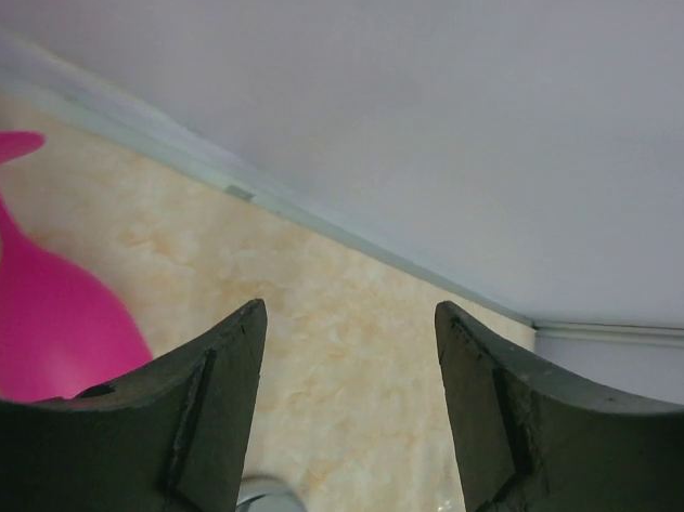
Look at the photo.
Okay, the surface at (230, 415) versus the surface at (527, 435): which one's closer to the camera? The surface at (527, 435).
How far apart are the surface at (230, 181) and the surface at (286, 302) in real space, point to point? 0.13 m.
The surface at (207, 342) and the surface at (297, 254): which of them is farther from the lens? The surface at (297, 254).
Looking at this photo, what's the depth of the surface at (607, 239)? 0.41 m.
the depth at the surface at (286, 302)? 0.43 m.
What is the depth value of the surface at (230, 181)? 0.39 m.
